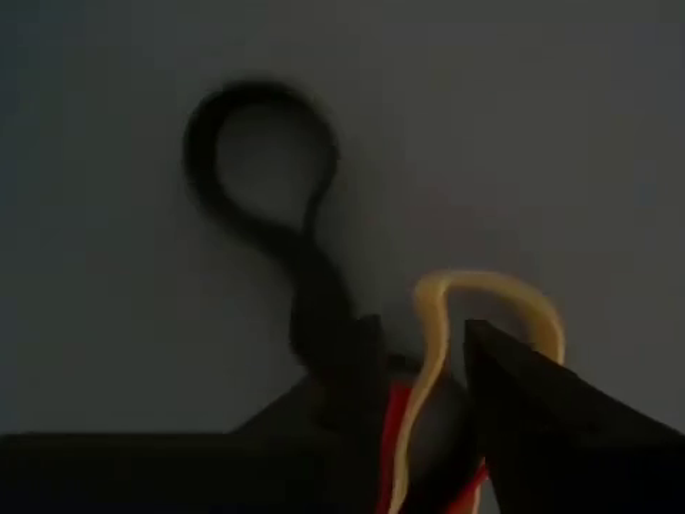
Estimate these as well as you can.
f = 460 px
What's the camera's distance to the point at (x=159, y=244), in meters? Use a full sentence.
The z-distance from the camera to the point at (x=159, y=244) is 0.142 meters.
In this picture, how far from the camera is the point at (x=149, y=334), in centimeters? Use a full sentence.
The z-distance from the camera to the point at (x=149, y=334) is 14.5 centimeters.
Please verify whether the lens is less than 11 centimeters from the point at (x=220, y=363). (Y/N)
N
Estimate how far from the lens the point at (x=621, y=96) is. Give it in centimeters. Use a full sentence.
The point at (x=621, y=96) has a depth from the camera of 14.6 centimeters.
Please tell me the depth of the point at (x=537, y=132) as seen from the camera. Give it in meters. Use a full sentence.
The camera is separated from the point at (x=537, y=132) by 0.146 meters.
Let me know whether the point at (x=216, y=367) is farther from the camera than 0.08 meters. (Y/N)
Y
